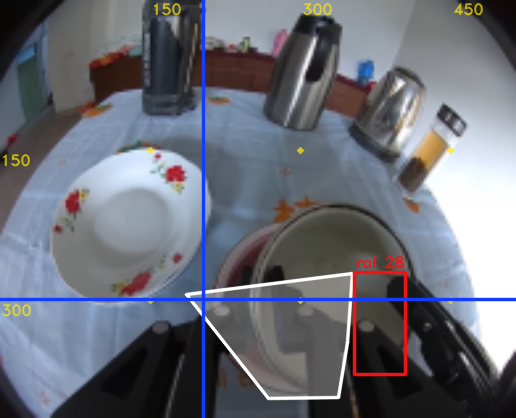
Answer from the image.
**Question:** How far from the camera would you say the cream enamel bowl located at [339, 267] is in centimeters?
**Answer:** It's about 12.6 cm away.

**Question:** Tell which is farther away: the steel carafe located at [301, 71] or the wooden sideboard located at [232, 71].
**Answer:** The wooden sideboard, I'd say.

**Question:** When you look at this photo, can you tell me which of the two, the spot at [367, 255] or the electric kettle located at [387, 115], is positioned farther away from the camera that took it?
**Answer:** That would be the electric kettle located at [387, 115].

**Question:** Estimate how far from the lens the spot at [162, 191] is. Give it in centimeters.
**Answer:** The spot at [162, 191] sits about 19.5 cm away.

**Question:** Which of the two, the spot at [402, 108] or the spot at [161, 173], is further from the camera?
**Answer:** That would be the spot at [402, 108].

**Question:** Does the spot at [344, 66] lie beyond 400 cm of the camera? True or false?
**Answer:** False

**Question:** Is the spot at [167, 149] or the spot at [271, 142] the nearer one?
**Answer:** The spot at [167, 149] is closer to the camera.

